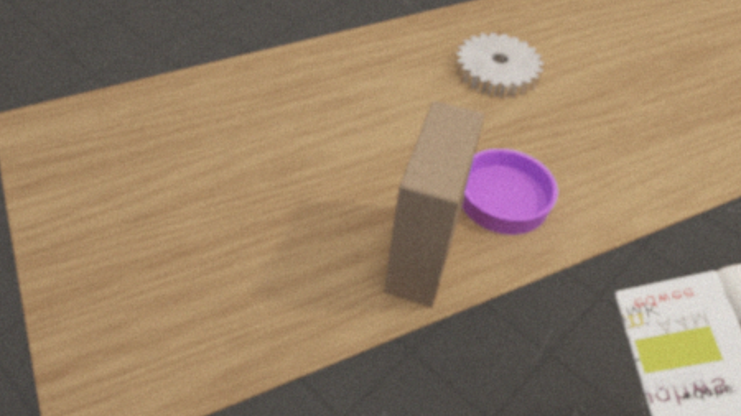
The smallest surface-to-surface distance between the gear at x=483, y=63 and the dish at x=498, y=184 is 5.9 centimetres.
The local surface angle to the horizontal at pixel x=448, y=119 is 0°.
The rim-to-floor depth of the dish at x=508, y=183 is 1.0 centimetres.
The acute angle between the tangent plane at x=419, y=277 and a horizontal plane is 90°.
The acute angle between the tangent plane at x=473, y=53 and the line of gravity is 89°.
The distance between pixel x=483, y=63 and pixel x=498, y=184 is 9.7 centimetres.
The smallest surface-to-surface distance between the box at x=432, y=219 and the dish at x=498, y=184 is 0.6 centimetres.
